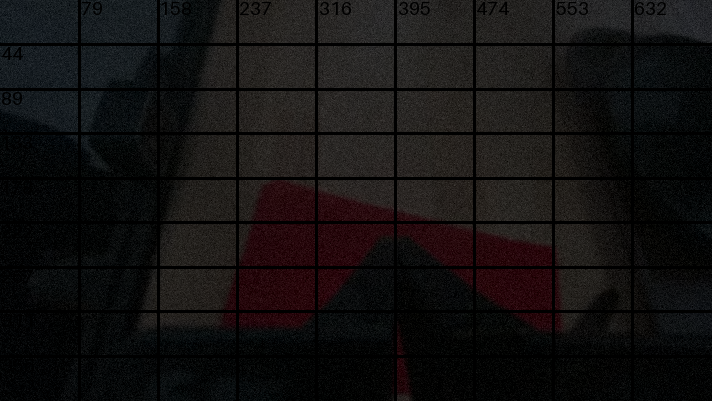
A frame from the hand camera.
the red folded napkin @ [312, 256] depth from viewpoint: 0.243 metres
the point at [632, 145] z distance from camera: 0.337 metres
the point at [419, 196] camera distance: 0.282 metres
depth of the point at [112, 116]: 0.196 metres
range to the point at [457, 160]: 0.304 metres
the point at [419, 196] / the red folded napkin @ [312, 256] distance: 0.098 metres
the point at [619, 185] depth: 0.301 metres
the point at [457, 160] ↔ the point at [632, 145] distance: 0.180 metres
